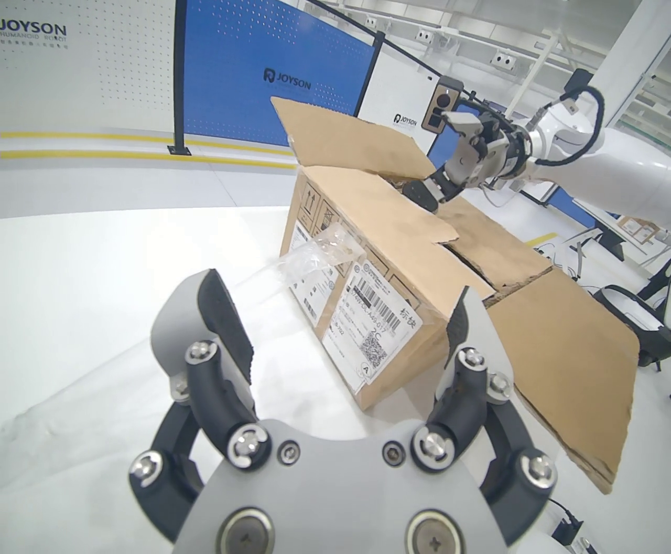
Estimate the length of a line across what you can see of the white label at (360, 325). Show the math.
Actual size ≈ 7.9 cm
Opposite edges: (338, 302), (392, 359)
Size in the image = √((392 - 338)² + (359 - 302)²) = 79 px
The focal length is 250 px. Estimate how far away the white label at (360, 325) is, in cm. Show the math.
Depth = focal length × actual size / size in the image = 250 × 7.9 / 79 = 25.0 cm
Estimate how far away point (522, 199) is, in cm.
541.0
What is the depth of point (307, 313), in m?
0.328
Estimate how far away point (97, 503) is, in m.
0.158
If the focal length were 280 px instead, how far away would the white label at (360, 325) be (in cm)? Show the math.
Depth = focal length × actual size / size in the image = 280 × 7.9 / 79 = 28.0 cm
